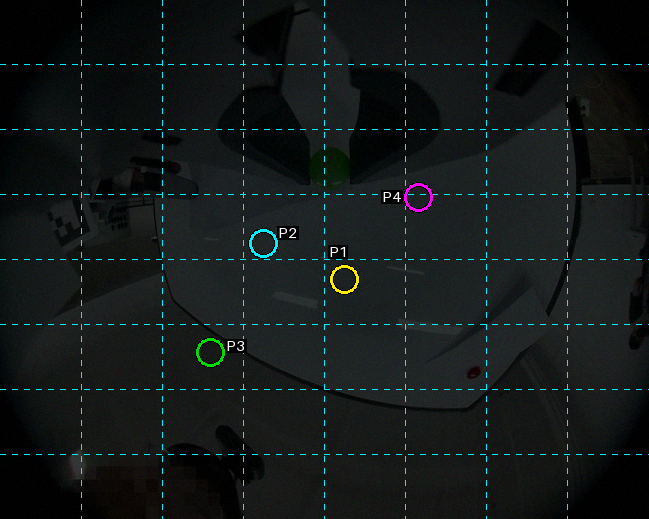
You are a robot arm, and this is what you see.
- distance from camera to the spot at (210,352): 1818 millimetres
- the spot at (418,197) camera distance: 156 millimetres
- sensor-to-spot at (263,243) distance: 250 millimetres
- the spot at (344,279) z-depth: 217 millimetres
